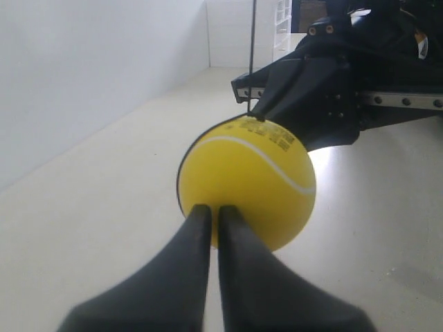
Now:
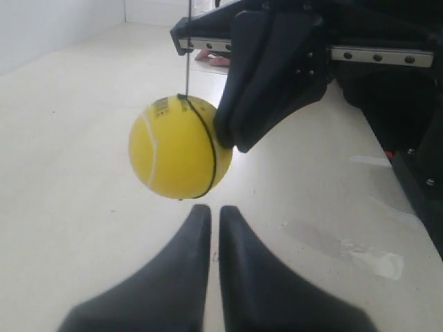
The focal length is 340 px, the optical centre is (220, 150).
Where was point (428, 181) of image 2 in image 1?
out of view
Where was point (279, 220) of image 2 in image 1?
[386, 265]
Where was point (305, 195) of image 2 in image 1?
[413, 238]
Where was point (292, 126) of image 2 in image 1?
[389, 161]
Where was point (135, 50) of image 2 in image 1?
[220, 92]
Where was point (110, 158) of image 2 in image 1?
hidden
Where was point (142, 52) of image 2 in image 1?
[227, 94]
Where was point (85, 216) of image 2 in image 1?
hidden
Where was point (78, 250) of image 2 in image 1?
hidden
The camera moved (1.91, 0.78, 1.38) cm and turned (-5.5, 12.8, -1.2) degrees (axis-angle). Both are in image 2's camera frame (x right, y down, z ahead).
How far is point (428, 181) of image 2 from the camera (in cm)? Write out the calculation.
In image 1: out of view, so can't triangulate
Depth by eye ≈ 41.0 cm
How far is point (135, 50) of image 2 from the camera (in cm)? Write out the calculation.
In image 1: (220, 92)
Lens distortion: small
Without the rotation = (220, 92) rotated by (5.5, -12.8, 1.2) degrees = (143, 55)
Parallax in x = 143 - 135 = 8 px, too small to triangulate
Depth by eye ≈ 87.5 cm
